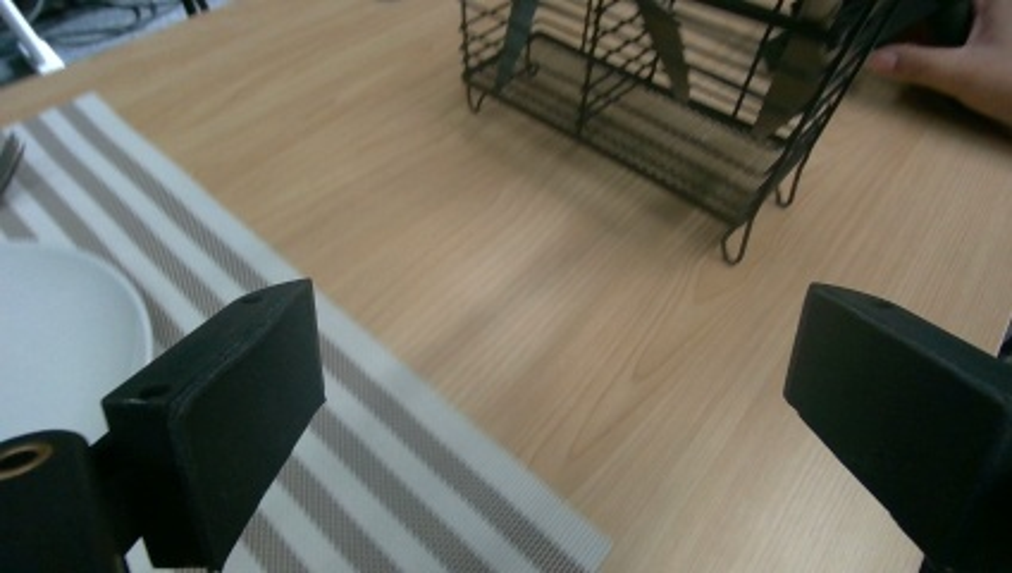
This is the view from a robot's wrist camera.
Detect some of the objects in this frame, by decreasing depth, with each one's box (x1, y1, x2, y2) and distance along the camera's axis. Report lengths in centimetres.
white plate: [0, 244, 153, 442]; 24.8 cm
striped placemat: [0, 96, 609, 573]; 21.5 cm

